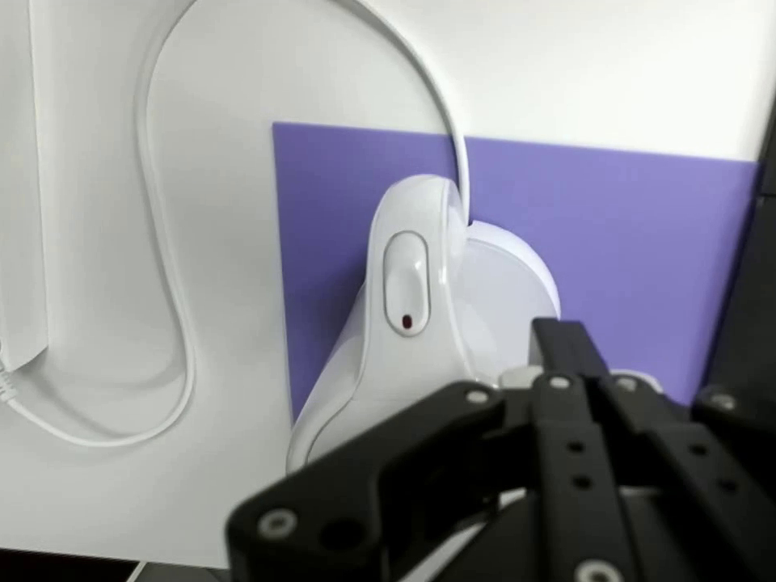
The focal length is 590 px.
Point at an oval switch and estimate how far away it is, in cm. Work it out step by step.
Location: (406, 278)
Edge pixels: (406, 231), (406, 336)
Apparent span = 336 - 231 = 105 px
Real span ~ 3.9 cm
Depth = focal length * real span / apparent span = 590 * 3.9 / 105 = 21.9 cm
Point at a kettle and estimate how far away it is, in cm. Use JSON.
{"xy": [401, 369], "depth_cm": 22.3}
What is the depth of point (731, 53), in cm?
32.6
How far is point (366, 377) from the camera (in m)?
0.227
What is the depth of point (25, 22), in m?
0.358
